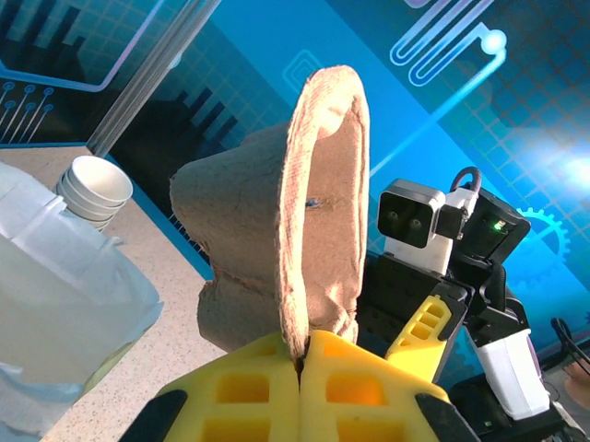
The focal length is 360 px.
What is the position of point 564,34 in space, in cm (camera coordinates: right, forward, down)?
(44.4, 58.5, -30.6)

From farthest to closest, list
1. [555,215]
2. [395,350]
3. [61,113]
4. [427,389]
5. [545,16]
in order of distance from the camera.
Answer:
1. [61,113]
2. [555,215]
3. [545,16]
4. [395,350]
5. [427,389]

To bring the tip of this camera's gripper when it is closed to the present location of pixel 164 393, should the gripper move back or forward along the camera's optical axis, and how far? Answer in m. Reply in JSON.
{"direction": "back", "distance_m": 0.031}

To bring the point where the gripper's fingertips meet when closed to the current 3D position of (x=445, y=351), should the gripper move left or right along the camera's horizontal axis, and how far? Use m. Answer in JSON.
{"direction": "right", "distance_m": 0.093}

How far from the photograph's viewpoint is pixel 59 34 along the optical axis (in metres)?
0.59

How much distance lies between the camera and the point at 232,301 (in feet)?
0.34

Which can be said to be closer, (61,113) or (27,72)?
(27,72)

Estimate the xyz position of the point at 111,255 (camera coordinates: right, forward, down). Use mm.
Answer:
(-176, 341, 34)

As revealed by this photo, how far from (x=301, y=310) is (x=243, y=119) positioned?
0.77 meters

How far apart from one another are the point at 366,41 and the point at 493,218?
49.8 centimetres

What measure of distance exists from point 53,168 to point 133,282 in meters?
0.53

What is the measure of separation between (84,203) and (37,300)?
18.8 cm

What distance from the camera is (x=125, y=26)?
67.3 centimetres

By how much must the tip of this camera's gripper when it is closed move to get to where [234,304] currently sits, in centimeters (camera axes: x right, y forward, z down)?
(-1.9, 1.0, -1.0)

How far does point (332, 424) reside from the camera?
55mm

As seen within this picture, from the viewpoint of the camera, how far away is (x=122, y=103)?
2.725 feet

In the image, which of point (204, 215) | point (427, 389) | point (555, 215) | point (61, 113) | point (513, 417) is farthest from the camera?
point (61, 113)

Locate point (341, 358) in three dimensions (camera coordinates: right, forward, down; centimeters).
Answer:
(1.0, 7.5, 2.9)

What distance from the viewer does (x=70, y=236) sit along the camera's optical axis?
13.18 inches

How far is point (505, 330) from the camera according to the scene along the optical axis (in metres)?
0.35

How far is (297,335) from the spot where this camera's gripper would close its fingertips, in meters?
0.02

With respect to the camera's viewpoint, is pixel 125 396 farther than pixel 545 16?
No

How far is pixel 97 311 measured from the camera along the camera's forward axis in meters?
0.34

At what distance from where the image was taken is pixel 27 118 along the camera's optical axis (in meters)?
0.68

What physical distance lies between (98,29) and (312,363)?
29.85 inches

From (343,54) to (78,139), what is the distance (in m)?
0.64

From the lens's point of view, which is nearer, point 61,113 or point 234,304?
point 234,304
